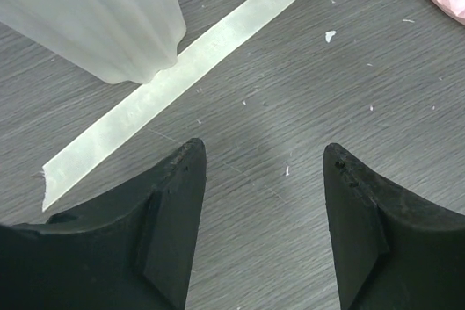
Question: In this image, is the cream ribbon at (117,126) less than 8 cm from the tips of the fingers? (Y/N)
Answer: N.

